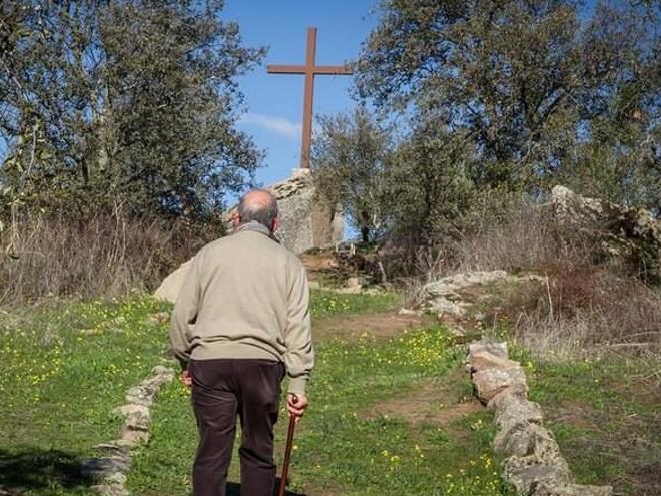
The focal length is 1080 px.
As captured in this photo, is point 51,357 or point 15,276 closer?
point 51,357

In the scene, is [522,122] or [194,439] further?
[522,122]

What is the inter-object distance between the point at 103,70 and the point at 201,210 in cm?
431

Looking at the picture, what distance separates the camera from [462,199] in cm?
2686

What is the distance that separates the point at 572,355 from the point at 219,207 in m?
13.5

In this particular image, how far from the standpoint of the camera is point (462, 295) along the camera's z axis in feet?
66.6

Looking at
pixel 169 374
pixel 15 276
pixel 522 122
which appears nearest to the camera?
pixel 169 374

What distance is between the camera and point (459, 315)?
19.4 meters

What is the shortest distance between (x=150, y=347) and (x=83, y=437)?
5351mm

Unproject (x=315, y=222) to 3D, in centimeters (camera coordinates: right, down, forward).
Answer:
(-50, -86, 3725)

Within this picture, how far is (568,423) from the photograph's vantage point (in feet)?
35.5

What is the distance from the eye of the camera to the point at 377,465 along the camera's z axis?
9.92 metres

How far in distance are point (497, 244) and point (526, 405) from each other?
39.5 ft

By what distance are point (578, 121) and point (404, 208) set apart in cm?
524

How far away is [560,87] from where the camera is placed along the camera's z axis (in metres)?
28.6

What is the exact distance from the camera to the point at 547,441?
9.48 m

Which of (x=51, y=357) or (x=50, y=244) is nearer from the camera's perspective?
(x=51, y=357)

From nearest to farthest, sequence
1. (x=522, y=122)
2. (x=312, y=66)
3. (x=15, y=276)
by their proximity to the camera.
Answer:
(x=15, y=276) < (x=522, y=122) < (x=312, y=66)

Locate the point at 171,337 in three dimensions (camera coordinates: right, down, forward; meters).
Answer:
(-0.99, 0.56, 6.74)

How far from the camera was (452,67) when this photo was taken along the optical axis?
27969mm

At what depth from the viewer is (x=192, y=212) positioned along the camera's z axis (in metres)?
25.7

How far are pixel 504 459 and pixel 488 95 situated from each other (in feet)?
62.0

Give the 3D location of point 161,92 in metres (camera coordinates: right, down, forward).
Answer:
(-3.74, -3.44, 23.93)
